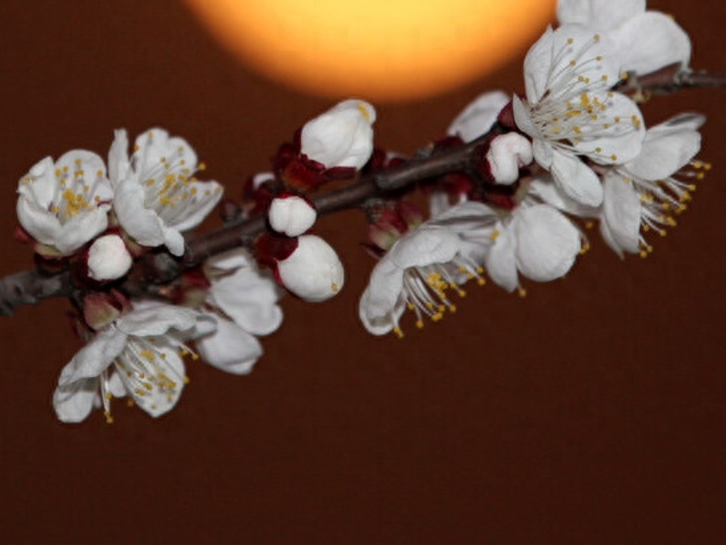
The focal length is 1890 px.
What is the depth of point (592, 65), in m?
0.27
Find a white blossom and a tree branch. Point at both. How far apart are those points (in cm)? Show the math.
White blossom: pixel (577, 111), depth ≈ 26.8 cm
Tree branch: pixel (156, 269), depth ≈ 26.3 cm
Difference across the image ≈ 6.3 cm
Depth difference = 26.8 - 26.3 = 0.5 cm
Distance = sqrt(difference across the image^2 + depth difference^2) = sqrt(6.3^2 + 0.5^2) = 6.3 cm
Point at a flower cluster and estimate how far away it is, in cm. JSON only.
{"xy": [546, 164], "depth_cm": 26.5}
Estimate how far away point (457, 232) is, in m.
0.28
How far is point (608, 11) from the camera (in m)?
0.28
